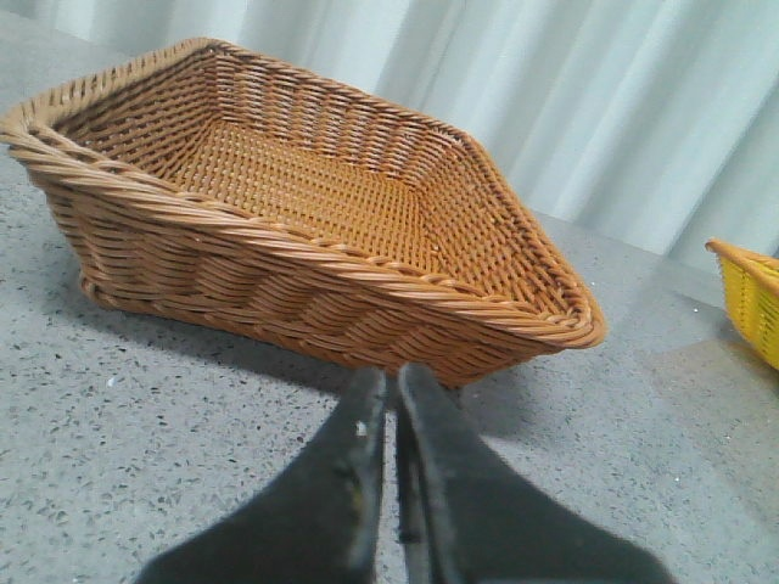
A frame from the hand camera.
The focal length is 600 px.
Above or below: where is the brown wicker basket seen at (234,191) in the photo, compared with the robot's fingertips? Above
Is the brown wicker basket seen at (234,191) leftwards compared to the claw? Yep
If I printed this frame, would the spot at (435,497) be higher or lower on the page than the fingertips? Lower
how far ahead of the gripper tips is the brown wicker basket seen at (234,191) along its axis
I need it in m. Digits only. 0.256
